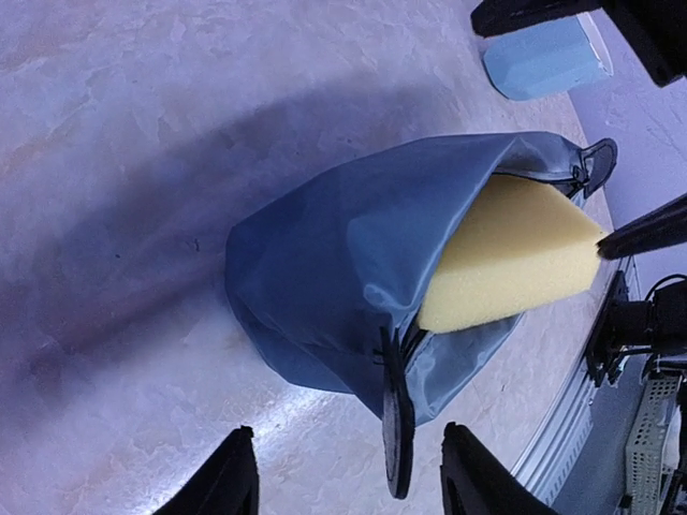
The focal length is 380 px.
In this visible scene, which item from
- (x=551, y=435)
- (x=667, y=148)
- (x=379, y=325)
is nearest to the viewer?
(x=379, y=325)

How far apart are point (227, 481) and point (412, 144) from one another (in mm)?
134

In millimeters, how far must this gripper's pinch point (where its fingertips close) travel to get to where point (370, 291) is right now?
43

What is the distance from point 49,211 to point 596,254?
22.7cm

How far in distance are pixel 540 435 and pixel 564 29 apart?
37.5cm

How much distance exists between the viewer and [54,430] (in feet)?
0.38

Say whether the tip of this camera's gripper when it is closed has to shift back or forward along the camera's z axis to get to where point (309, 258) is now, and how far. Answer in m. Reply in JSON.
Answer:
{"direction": "forward", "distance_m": 0.019}

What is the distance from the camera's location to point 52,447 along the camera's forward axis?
0.377 feet

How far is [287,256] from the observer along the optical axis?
0.12 metres

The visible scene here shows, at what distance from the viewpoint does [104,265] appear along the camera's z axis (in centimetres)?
14.0

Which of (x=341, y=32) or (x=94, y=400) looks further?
(x=341, y=32)

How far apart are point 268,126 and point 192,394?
0.14m

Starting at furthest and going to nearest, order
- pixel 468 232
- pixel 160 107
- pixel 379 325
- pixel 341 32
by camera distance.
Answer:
1. pixel 341 32
2. pixel 160 107
3. pixel 468 232
4. pixel 379 325

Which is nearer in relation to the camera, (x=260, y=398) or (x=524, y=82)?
(x=260, y=398)

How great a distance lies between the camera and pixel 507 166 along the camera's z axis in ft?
0.47

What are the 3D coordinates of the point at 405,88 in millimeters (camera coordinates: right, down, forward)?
(43, -122, 251)

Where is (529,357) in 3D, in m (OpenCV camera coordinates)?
(0.169, 0.091, 0.311)

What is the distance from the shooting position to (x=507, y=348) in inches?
11.46

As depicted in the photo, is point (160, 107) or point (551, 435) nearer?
point (160, 107)

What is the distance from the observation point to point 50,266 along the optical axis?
0.13 m

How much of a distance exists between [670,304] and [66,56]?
612mm

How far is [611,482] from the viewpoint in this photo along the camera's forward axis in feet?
1.55

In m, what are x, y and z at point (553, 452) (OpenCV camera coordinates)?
(0.228, 0.212, 0.334)

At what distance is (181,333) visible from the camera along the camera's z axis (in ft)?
0.51

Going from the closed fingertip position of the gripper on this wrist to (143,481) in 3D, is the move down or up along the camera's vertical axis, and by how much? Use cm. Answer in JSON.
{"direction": "down", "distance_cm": 5.1}

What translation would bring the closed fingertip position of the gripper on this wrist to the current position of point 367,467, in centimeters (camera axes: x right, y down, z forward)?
(1.2, 7.4, 10.9)

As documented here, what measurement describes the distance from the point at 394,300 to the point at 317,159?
129 millimetres
